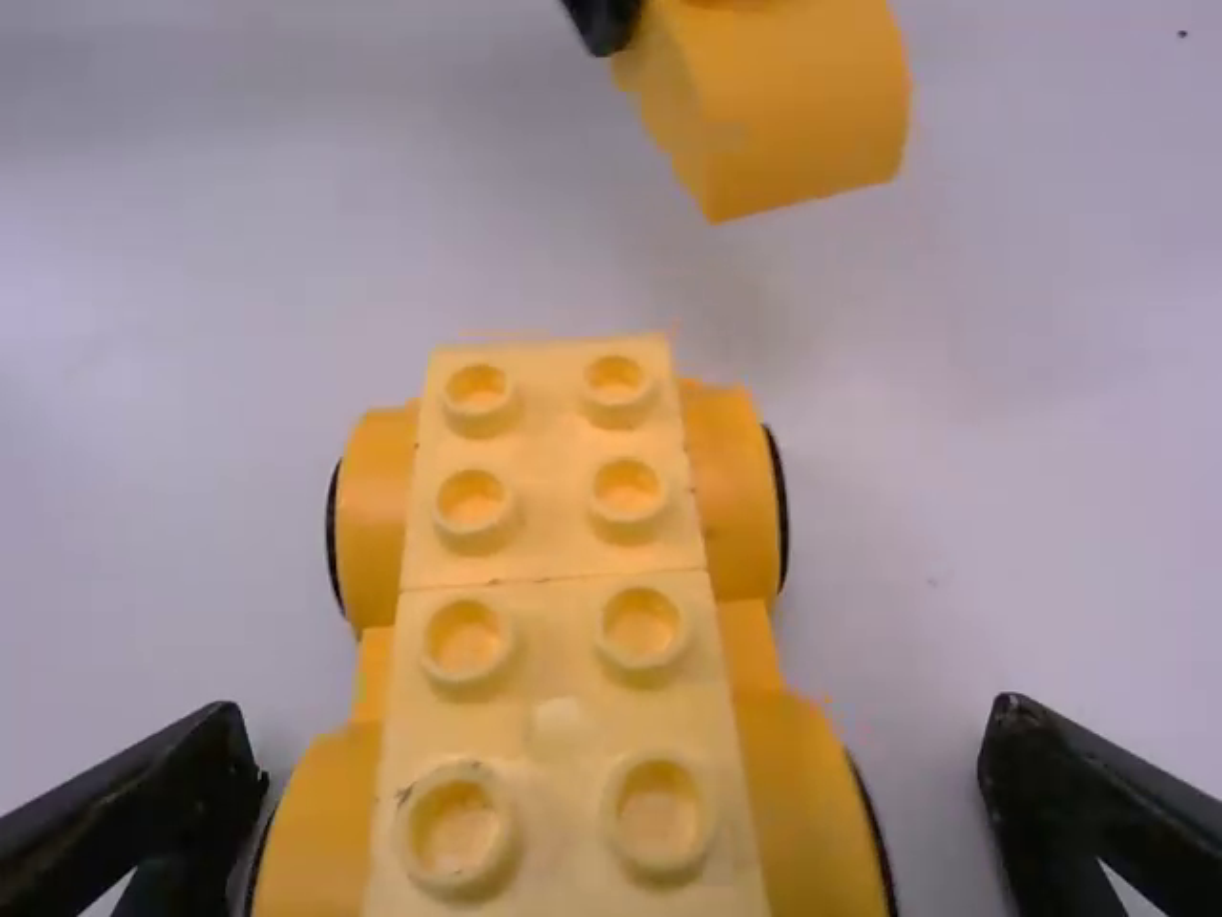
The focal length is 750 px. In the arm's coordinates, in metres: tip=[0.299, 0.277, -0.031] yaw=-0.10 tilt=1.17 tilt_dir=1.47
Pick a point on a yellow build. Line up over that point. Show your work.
Yellow build: pixel (579, 736)
Spot straight below the gripper: (618, 742)
Error right in the image ≈ -0.004 m
Error up in the image ≈ -0.010 m
Image right, in the arm's axes = (cos(yaw), sin(yaw)) = (cos(-0.10), sin(-0.10)) = (0.995, -0.100)
Image up, in the arm's axes = (-sin(yaw), cos(yaw)) = (0.100, 0.995)
Move = error right × image right + error up × image up = -0.004 × (0.995, -0.100) + (-0.010) × (0.100, 0.995) = (-0.005, -0.010) m
Target = tip + move = (0.299, 0.277) + (-0.005, -0.010) = (0.294, 0.267) m
Length of the move = √((-0.005)² + (-0.010)²) = 0.011 m
Lined up before the move (within 0.02 m)? 0.011 < 0.02, so yes
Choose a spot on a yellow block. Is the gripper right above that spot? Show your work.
Yellow block: pixel (774, 100)
Spot straight below the gripper: (618, 742)
Error right in the image ≈ 0.022 m
Error up in the image ≈ 0.069 m
Image right, in the arm's axes = (cos(yaw), sin(yaw)) = (cos(-0.10), sin(-0.10)) = (0.995, -0.100)
Image up, in the arm's axes = (-sin(yaw), cos(yaw)) = (0.100, 0.995)
Move = error right × image right + error up × image up = 0.022 × (0.995, -0.100) + 0.069 × (0.100, 0.995) = (0.029, 0.066) m
Target = tip + move = (0.299, 0.277) + (0.029, 0.066) = (0.328, 0.343) m
Length of the move = √(0.029² + 0.066²) = 0.072 m
Lined up (within 0.02 m)? 0.072 ≥ 0.02, so no
